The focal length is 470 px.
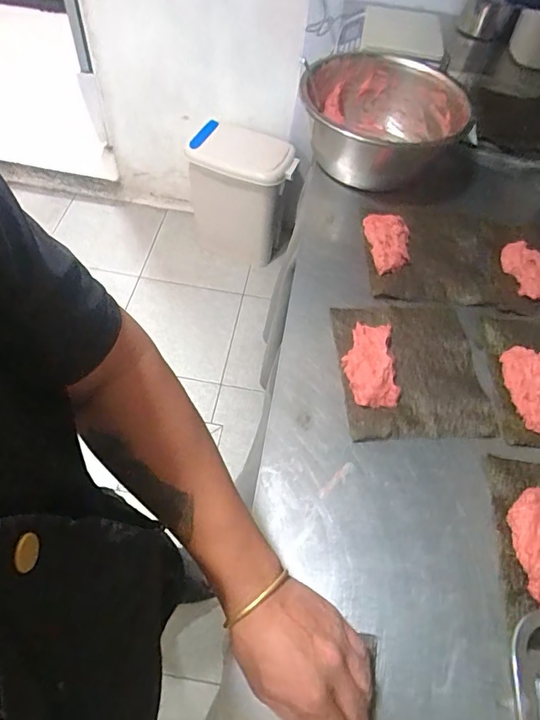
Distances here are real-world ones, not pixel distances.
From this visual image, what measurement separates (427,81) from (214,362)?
967 millimetres

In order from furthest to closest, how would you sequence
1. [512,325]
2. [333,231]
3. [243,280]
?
1. [243,280]
2. [333,231]
3. [512,325]

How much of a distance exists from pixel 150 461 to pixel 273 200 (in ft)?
4.68

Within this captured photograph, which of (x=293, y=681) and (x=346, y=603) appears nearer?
(x=293, y=681)

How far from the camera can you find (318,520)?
0.51m

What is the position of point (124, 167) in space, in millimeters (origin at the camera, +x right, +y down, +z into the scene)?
(-549, -724, 1768)

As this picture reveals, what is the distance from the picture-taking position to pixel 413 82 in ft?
2.83

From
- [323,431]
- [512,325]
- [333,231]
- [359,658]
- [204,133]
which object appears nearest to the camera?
[359,658]

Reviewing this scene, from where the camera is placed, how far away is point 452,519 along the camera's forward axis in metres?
0.51

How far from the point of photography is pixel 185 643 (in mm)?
1091

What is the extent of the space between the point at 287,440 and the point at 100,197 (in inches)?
67.01

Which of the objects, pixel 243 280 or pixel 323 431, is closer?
pixel 323 431

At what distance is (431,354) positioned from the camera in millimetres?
637

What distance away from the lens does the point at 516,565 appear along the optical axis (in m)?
0.49

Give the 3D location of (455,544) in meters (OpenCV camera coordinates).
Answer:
(0.198, 0.197, 0.501)

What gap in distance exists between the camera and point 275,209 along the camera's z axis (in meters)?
1.65

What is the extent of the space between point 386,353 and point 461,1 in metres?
1.10

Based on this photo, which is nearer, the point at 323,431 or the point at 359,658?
the point at 359,658

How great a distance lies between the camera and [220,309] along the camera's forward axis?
5.498 feet

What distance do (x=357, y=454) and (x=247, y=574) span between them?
0.719 ft

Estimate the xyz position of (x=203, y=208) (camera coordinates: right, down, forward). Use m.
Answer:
(-0.244, -0.555, 1.717)

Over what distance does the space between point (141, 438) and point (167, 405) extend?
0.03 m

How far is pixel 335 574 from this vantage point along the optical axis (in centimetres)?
48.1
